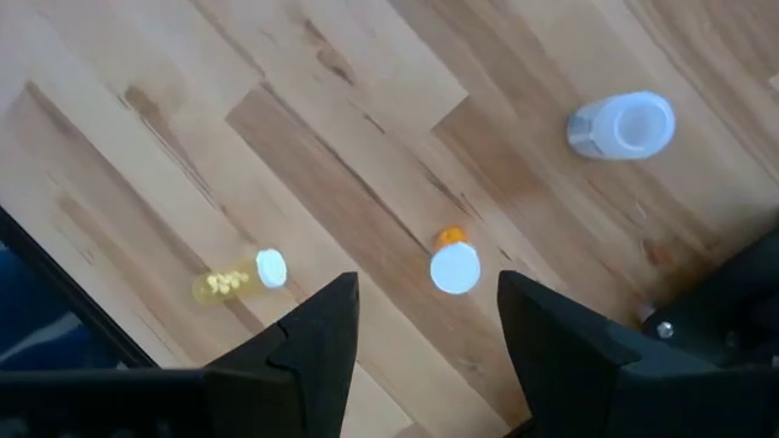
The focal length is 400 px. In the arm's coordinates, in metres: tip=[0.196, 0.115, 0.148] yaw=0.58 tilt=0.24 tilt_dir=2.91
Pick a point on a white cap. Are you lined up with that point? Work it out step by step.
White cap: pixel (457, 267)
Going straight down, the gripper lands at: (452, 203)
Gap right in the picture ≈ 0.005 m
Gap up in the picture ≈ -0.025 m
Picture right, in the arm's axes = (cos(yaw), sin(yaw)) = (cos(0.58), sin(0.58)) = (0.836, 0.548)
Picture up, in the arm's axes = (-sin(yaw), cos(yaw)) = (-0.548, 0.836)
Move = gap right × picture right + gap up × picture up = 0.005 × (0.836, 0.548) + (-0.025) × (-0.548, 0.836) = (0.018, -0.018) m
Target = tip + move = (0.196, 0.115) + (0.018, -0.018) = (0.214, 0.097) m
Distance to move = √(0.018² + (-0.018)²) = 0.025 m
Lined up (within 0.02 m)? 0.025 ≥ 0.02, so no
